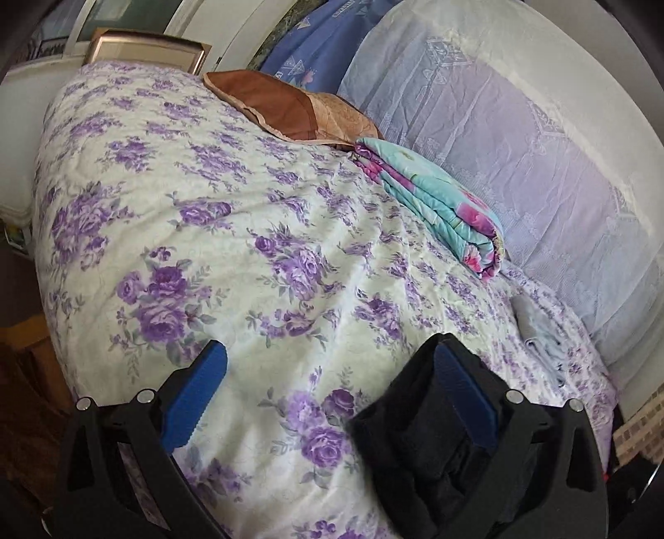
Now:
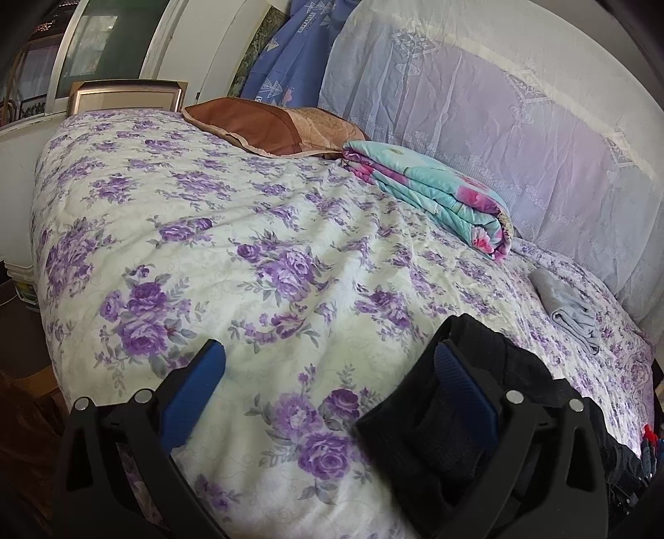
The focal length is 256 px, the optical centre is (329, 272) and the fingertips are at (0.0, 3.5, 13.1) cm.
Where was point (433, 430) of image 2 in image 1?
[415, 432]
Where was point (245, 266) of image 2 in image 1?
[262, 260]
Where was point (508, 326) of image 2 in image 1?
[484, 347]
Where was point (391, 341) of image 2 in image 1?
[384, 349]
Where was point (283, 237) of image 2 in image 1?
[295, 232]
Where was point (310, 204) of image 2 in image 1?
[321, 198]
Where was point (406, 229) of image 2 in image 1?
[405, 238]
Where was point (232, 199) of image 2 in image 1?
[247, 182]
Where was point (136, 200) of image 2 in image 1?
[155, 171]
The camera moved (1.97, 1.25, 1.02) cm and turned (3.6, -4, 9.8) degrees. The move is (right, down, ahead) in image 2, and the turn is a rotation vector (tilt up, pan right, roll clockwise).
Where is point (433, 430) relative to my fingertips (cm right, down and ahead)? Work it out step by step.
Match in image 1: (415, 432)
Lens distortion: too large to triangulate
Estimated depth ≈ 8.7 cm
Right of the camera ≈ 4.4 cm
Down from the camera ≈ 6.7 cm
Offset = (right, down, depth) - fingertips = (4.4, 6.7, 8.7) - (0.0, 3.5, 13.1) = (4.4, 3.2, -4.4) cm
Between the fingers? no
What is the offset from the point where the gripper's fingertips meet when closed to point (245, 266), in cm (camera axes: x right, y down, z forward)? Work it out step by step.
Match in image 1: (262, 260)
Lens distortion: small
With the camera's turn undone = (262, 260) rotated by (-3.6, 4, -9.8) degrees = (281, 286)
Parallax in x = 281 - 245 = 36 px
Pixels from centre = 281 - 329 = -48 px
Depth = (focal length × move right - pixels from centre × move ahead) / parallax = (256 × 1.97 - (-48) × 1.02) / 36 = (504.32 - (-48.96)) / 36 = 553.28 / 36 = 15.4 cm
Right of the camera ≈ -5.3 cm
Down from the camera ≈ -0.4 cm
Offset = (right, down, depth) - fingertips = (-5.3, -0.4, 15.4) - (0.0, 3.5, 13.1) = (-5.3, -3.9, 2.3) cm
Between the fingers? no
